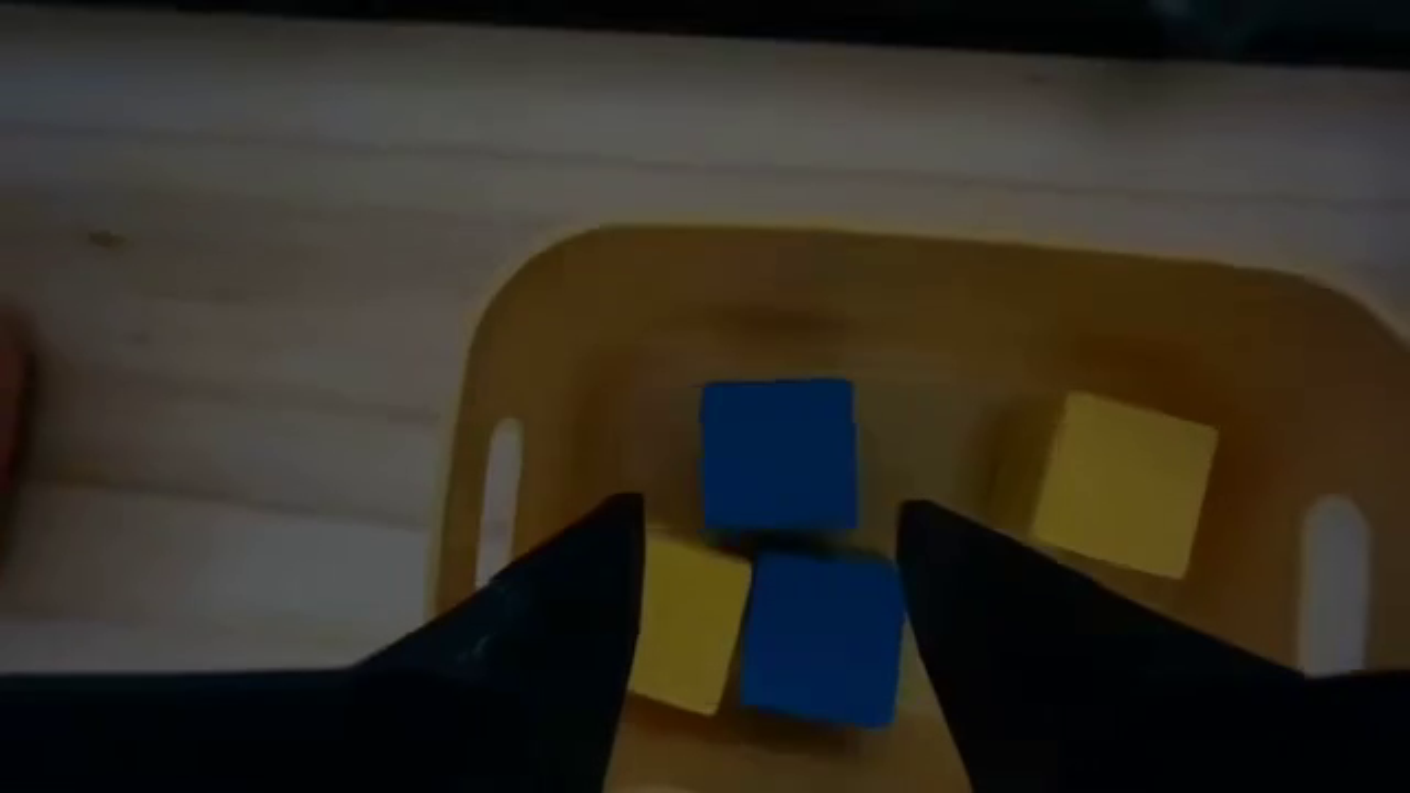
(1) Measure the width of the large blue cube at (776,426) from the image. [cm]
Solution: 3.0cm
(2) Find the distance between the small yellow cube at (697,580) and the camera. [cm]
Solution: 14.0cm
